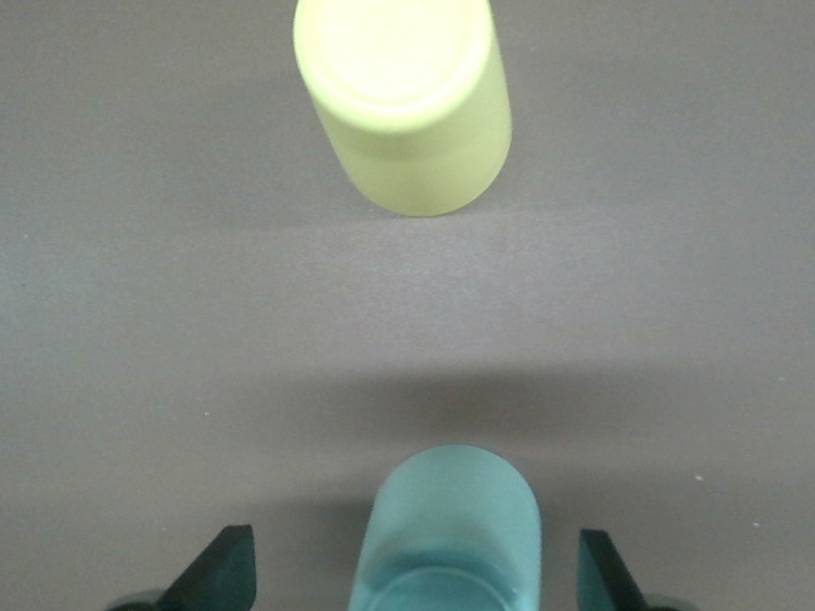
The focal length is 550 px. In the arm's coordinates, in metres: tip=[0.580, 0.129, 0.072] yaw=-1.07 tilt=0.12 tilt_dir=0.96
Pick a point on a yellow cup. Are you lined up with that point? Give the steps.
Yellow cup: pixel (403, 74)
Spot straight below the gripper: (422, 543)
Offset right in the picture ≈ -0.003 m
Offset up in the picture ≈ 0.135 m
Picture right, in the arm's axes = (cos(yaw), sin(yaw)) = (cos(-1.07), sin(-1.07)) = (0.480, -0.877)
Picture up, in the arm's axes = (-sin(yaw), cos(yaw)) = (0.877, 0.480)
Move = offset right × picture right + offset up × picture up = -0.003 × (0.480, -0.877) + 0.135 × (0.877, 0.480) = (0.117, 0.067) m
Target = tip + move = (0.580, 0.129) + (0.117, 0.067) = (0.697, 0.196) m
Distance to move = √(0.117² + 0.067²) = 0.135 m
Lined up (within 0.02 m)? 0.135 ≥ 0.02, so no
